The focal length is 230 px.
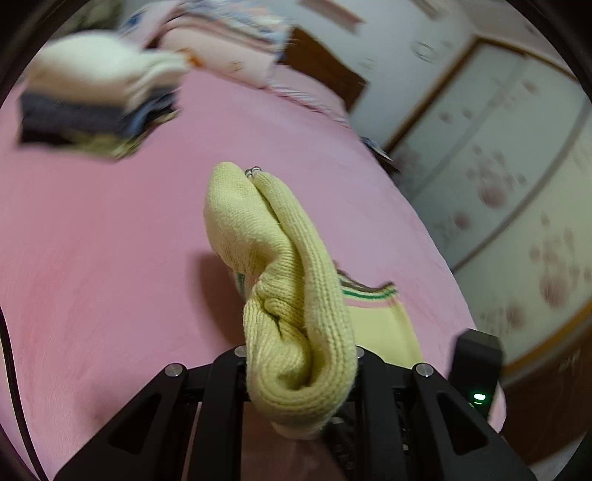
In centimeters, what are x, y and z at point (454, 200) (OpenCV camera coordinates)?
(109.9, -33.9, 127.4)

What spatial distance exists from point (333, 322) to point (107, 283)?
16.6 cm

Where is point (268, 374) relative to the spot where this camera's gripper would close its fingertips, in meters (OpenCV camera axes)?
(-0.009, 0.008, -0.062)

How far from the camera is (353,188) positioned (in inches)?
20.66

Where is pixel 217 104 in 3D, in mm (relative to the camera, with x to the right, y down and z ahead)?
(-200, -367, 469)

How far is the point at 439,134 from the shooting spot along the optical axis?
1476mm

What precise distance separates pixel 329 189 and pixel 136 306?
38.9 centimetres

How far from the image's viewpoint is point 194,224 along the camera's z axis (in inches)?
8.33

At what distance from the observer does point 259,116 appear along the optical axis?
21.70 inches

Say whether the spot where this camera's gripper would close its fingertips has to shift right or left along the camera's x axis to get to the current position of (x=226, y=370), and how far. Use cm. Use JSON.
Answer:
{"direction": "left", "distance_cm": 2.5}

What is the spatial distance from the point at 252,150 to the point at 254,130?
0.395 ft

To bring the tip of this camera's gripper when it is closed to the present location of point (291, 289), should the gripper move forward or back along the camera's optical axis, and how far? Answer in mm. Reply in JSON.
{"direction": "back", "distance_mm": 41}

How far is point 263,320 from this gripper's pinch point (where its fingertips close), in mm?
47

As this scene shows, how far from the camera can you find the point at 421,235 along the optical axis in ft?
2.010

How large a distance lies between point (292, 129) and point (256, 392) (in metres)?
0.684

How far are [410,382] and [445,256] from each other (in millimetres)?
1501

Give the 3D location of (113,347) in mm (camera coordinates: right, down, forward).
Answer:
(-122, 66, 105)

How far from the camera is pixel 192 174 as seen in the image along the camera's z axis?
0.842 ft

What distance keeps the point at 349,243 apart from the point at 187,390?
309mm

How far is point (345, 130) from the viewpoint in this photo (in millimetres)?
1124

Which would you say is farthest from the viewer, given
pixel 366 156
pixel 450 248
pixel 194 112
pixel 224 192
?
pixel 450 248

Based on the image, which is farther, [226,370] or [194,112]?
[194,112]

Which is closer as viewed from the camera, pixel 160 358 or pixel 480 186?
pixel 160 358

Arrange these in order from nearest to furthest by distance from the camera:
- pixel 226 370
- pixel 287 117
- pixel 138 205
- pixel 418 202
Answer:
pixel 226 370 < pixel 138 205 < pixel 287 117 < pixel 418 202

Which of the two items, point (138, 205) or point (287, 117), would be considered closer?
point (138, 205)

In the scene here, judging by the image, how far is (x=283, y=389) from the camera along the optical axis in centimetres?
6.5

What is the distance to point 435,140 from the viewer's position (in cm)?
151.4
